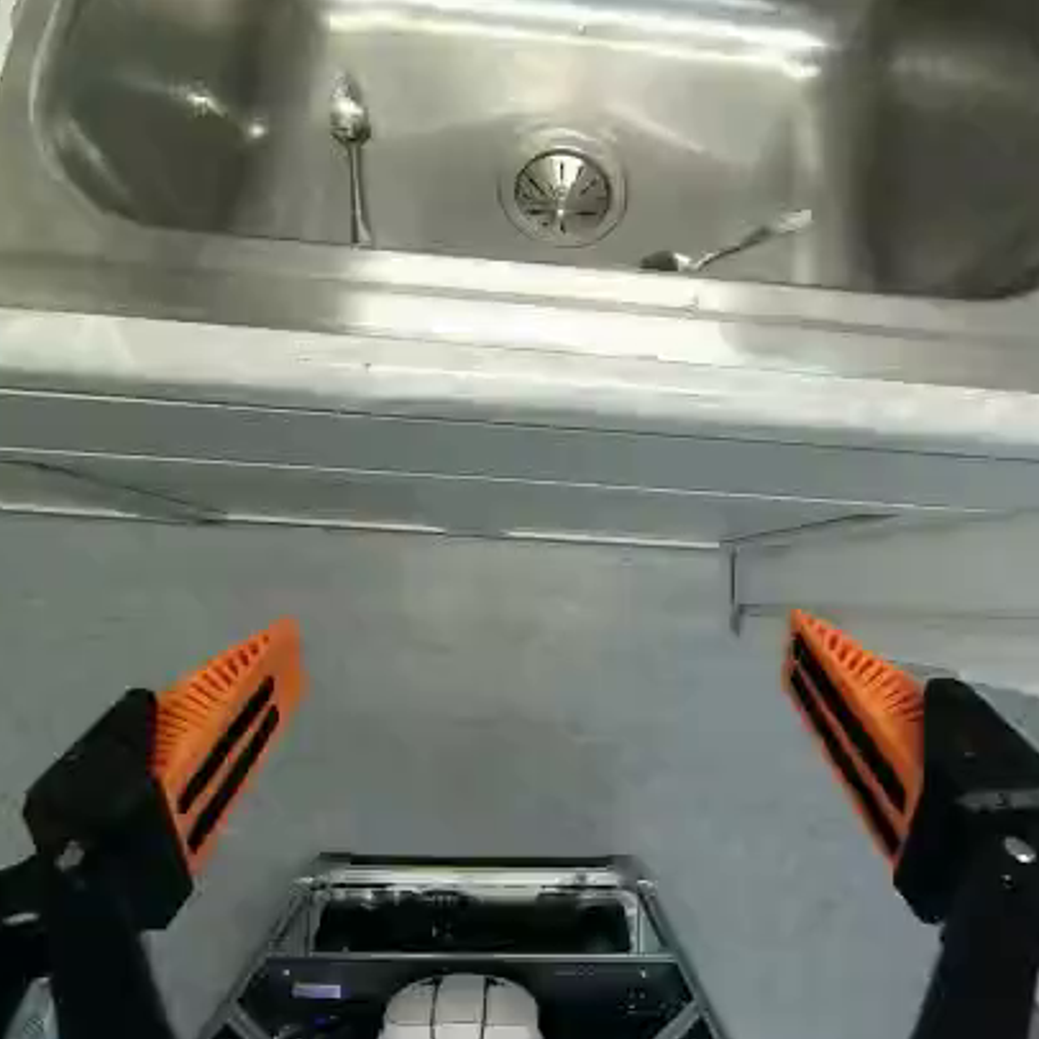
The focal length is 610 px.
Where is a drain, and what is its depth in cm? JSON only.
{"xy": [561, 195], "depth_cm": 53.9}
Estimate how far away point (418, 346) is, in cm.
28.0
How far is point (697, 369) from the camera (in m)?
0.285
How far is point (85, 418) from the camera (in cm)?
31.7
